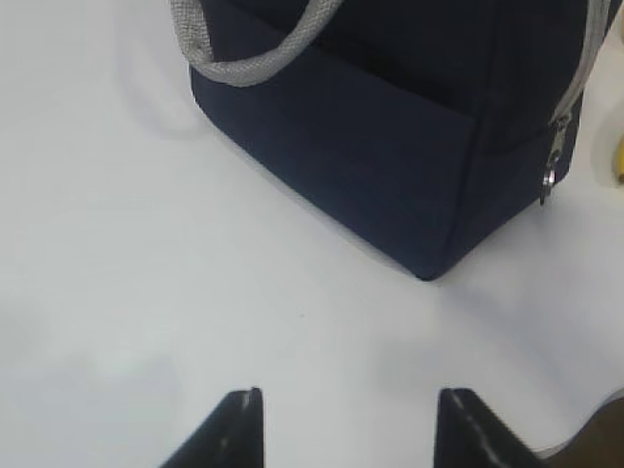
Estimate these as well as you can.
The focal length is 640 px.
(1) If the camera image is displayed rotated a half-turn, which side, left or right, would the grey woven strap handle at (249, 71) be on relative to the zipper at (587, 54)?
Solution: Right.
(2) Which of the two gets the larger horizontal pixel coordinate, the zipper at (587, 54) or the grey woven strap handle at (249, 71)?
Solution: The zipper.
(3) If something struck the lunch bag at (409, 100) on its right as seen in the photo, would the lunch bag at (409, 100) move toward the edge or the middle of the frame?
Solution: The middle.
